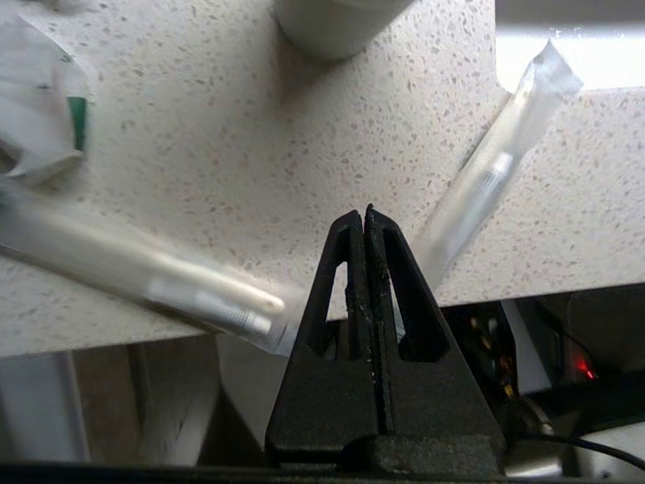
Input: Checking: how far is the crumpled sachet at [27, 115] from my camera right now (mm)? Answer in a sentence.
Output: Along the camera's viewing axis, the crumpled sachet at [27, 115] is 209 millimetres out.
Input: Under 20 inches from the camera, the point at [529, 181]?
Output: yes
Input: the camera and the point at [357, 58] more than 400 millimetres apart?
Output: no
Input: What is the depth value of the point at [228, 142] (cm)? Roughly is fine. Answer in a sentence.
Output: From the lens, the point at [228, 142] is about 25 centimetres away.
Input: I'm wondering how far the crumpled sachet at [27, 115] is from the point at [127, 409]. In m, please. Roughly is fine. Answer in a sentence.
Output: The real-world distance between the point at [127, 409] and the crumpled sachet at [27, 115] is approximately 0.45 metres.
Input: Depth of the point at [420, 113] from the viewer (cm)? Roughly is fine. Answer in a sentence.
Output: From where the picture was taken, the point at [420, 113] is about 26 centimetres away.
